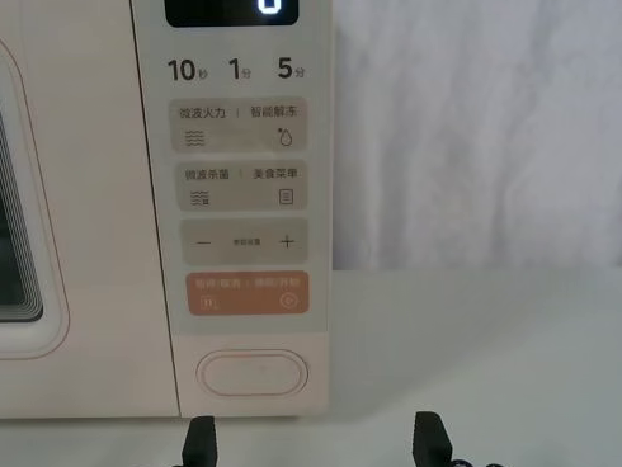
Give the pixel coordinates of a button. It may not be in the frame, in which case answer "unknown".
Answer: [255, 372]
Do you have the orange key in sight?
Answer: Yes
